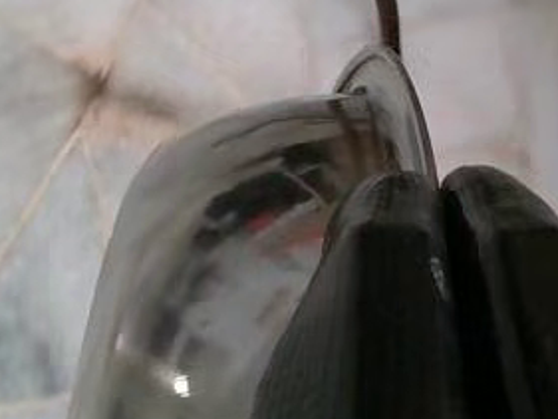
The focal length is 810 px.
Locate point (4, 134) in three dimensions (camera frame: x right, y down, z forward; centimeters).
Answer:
(-22.7, -6.4, 70.1)

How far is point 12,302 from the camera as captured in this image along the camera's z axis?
67.9 centimetres

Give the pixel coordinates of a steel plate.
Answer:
(209, 320)

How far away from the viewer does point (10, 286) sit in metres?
0.681

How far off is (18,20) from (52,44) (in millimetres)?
34

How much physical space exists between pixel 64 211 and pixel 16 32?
0.163 meters

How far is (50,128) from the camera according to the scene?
716 mm

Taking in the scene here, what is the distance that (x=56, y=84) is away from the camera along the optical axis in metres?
0.724

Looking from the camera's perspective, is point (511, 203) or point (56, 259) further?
point (56, 259)

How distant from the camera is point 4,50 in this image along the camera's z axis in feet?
2.343

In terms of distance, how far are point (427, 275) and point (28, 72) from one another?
2.292 ft

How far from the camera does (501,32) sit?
0.921 m

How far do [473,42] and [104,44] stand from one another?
41.4 cm

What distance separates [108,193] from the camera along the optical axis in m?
0.724

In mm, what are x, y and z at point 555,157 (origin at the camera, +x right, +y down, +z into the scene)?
(325, -59, 922)

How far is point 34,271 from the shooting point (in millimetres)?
690
